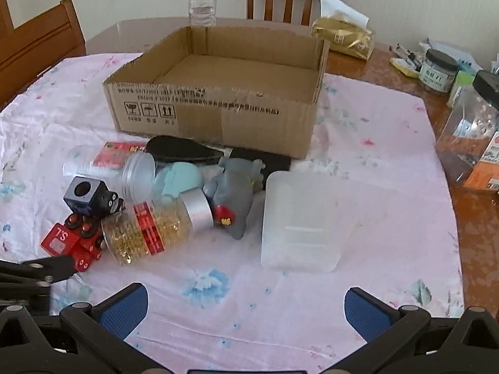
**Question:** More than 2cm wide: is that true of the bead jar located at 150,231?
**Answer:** Yes

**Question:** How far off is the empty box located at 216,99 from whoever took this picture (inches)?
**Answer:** 11.8in, roughly.

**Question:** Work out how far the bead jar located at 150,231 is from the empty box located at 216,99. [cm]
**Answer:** About 15.5cm.

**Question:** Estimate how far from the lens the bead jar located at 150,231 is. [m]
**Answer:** That's 0.235m.

